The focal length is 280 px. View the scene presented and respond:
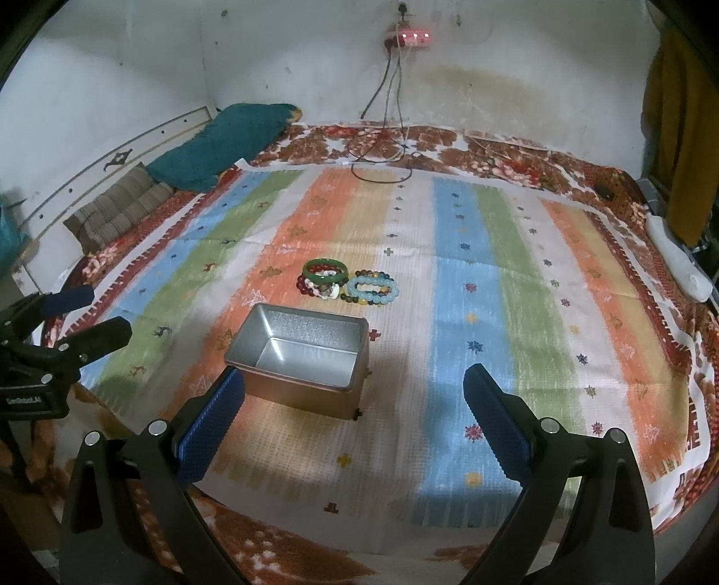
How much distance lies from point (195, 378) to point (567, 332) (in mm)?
549

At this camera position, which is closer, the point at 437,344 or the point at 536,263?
the point at 437,344

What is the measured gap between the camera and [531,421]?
0.069 metres

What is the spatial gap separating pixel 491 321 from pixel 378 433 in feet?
0.759

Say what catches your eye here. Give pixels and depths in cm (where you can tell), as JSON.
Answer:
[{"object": "empty silver metal tin", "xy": [301, 355], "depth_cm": 34.0}, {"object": "pale blue bead bracelet", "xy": [373, 288]}, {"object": "striped cloth", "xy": [517, 292], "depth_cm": 40.9}, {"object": "green bangle", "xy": [325, 270]}]

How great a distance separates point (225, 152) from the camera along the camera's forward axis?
798mm

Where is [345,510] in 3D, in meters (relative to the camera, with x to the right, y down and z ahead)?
(-0.012, 0.201, 0.201)

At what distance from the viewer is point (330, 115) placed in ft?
3.289

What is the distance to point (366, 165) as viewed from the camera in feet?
2.580

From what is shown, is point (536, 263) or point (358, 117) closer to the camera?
point (536, 263)

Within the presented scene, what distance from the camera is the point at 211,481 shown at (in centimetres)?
21.1

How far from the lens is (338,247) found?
502mm

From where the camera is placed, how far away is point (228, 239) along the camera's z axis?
53.8 cm

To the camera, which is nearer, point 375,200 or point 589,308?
point 589,308

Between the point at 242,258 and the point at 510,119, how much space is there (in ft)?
3.537

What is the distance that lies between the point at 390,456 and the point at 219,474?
0.182 meters

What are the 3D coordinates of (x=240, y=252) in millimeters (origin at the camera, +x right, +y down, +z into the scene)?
(-229, -82, 500)

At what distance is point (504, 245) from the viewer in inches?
19.70
